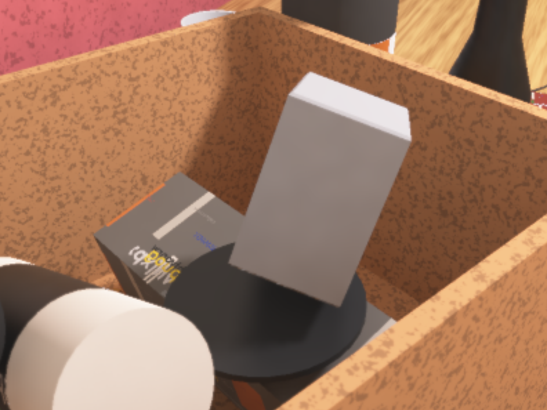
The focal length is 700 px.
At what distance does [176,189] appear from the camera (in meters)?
0.45

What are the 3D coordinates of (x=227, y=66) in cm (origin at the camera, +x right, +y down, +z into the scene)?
(-3.4, -10.2, 51.9)

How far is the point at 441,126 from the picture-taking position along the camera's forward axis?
0.43 m

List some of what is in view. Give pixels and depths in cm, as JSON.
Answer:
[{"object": "block", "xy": [322, 188], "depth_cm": 30.8}, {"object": "coaster", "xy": [263, 320], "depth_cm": 34.3}, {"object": "bottle", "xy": [97, 374], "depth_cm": 22.4}]

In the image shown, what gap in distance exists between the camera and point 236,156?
1.858 ft

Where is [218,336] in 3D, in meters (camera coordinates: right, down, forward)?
(-0.026, 0.062, 0.335)

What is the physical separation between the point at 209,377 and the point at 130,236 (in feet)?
0.62

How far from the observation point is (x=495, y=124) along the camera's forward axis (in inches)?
15.79

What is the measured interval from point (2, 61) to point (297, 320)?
598 mm

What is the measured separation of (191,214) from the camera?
42.8cm

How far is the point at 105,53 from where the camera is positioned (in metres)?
0.45

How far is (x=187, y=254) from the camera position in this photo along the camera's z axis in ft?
1.33

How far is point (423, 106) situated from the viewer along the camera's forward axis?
43.5cm
